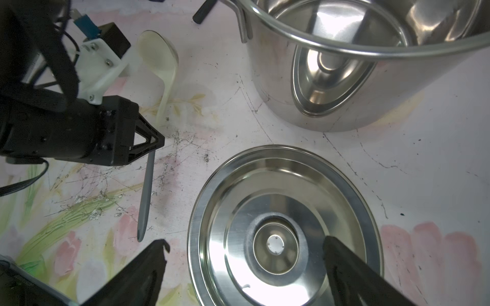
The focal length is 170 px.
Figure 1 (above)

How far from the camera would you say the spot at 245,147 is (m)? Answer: Approximately 0.284 metres
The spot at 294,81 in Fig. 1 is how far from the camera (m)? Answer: Approximately 0.166 metres
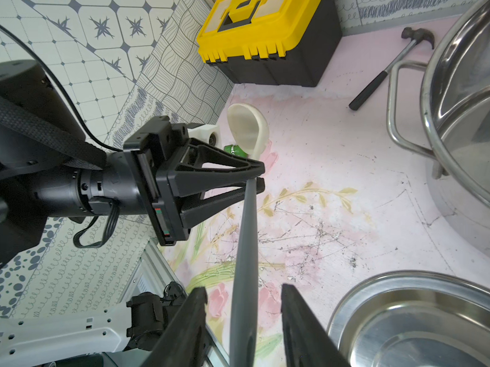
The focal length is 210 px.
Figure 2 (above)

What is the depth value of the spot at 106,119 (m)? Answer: Approximately 0.531 metres
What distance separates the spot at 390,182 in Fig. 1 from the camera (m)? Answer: Approximately 0.234 metres
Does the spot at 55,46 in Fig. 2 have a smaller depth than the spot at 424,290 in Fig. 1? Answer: No
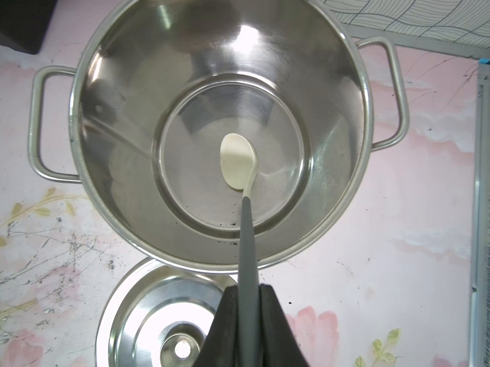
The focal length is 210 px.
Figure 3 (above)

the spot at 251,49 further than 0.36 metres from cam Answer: No
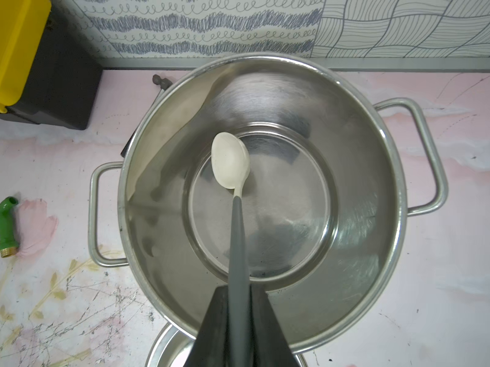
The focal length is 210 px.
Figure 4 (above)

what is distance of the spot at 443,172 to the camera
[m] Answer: Approximately 0.173 metres
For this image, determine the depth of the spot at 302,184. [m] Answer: Approximately 0.350 metres
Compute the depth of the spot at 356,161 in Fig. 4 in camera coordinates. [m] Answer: Approximately 0.238 metres
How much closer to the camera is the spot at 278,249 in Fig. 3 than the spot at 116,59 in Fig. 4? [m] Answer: 0.279 metres
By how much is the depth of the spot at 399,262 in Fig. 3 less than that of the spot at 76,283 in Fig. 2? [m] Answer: 0.266 metres
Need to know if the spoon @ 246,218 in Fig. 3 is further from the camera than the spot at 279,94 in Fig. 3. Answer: No
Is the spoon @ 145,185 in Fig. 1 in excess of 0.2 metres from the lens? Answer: Yes
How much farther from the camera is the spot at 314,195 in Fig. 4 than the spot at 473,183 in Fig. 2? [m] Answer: 0.188 metres
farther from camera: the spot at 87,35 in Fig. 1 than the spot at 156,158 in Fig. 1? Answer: No
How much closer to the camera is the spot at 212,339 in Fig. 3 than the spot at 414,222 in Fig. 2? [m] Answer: 0.240 metres
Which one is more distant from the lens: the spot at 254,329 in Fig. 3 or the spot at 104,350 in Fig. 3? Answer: The spot at 104,350 in Fig. 3
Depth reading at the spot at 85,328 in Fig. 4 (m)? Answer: Approximately 0.352 metres
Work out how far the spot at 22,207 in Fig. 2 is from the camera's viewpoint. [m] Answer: Approximately 0.167 metres
